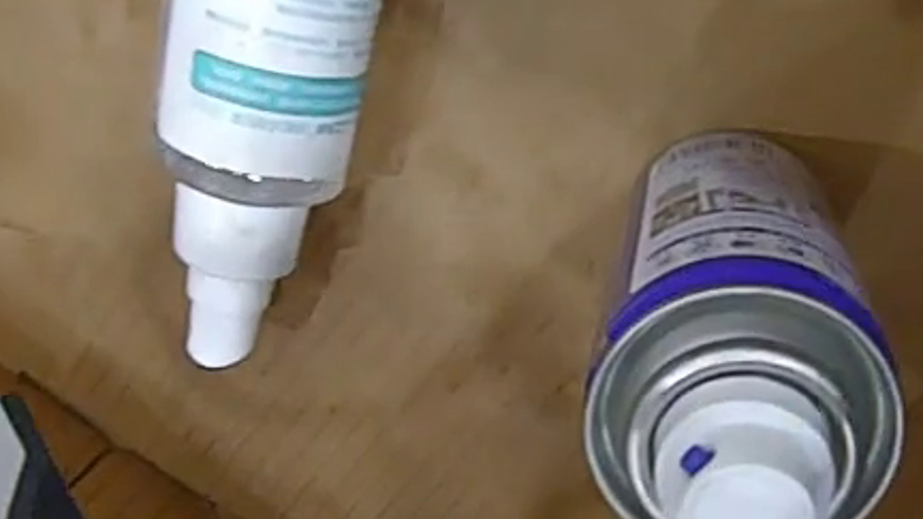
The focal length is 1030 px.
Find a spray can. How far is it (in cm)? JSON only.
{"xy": [744, 389], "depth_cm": 13.2}
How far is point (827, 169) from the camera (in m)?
0.223
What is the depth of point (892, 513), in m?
0.225
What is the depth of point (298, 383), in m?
0.255
